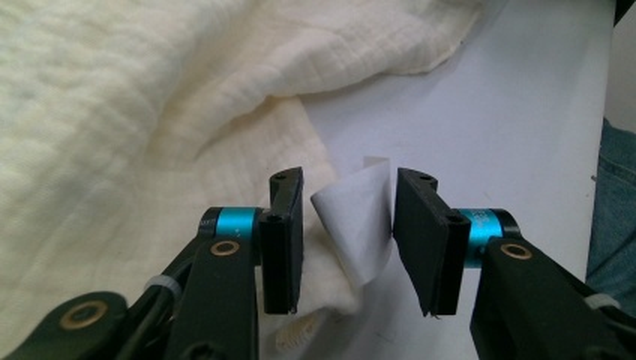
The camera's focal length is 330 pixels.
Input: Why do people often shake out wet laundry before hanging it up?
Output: To reduce wrinkles
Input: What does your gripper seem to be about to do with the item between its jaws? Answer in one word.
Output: Grasping
Input: Estimate how far from the lens the white tag at (x=359, y=221) is. Answer in m. Tell me briefly.
Output: The depth of the white tag at (x=359, y=221) is 0.093 m.
Input: which of the surface at (x=195, y=90) and the surface at (x=405, y=89) does the camera see from farther away
Answer in a sentence.
Output: When the surface at (x=195, y=90) and the surface at (x=405, y=89) are compared by camera distance, the farther is the surface at (x=405, y=89).
Input: Give me the range from the camera to the surface at (x=336, y=42). Answer in m. Tell me briefly.
Output: The scene depth at the surface at (x=336, y=42) is 0.153 m.
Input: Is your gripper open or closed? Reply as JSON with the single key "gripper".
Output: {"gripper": "open"}
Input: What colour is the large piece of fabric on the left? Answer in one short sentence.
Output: The fabric is cream.
